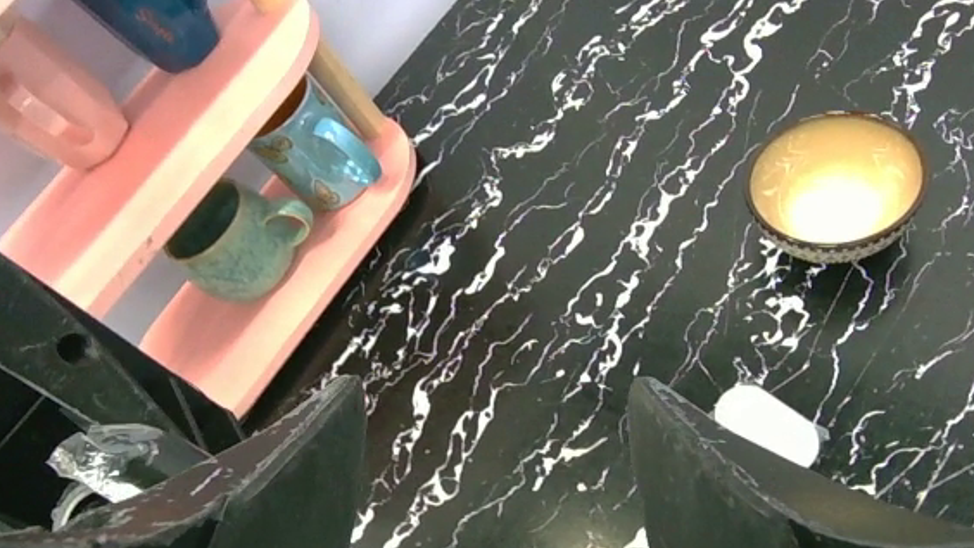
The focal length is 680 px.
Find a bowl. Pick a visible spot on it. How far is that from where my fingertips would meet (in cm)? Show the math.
Where the fingertips would meet: at (490, 393), depth ≈ 14.9 cm
Bowl: at (834, 189), depth ≈ 48.0 cm
Ahead = object depth - fingertip depth = 48.0 - 14.9 = 33.1 cm
Right of the fingertips ≈ 24.2 cm
Down from the fingertips ≈ -10.2 cm
Total distance = √(ahead² + right² + down²) = √(33.1² + 24.2² + (-10.2)²) = 42.3 cm
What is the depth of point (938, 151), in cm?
48.7
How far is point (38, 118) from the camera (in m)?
0.482
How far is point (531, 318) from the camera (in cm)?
55.9
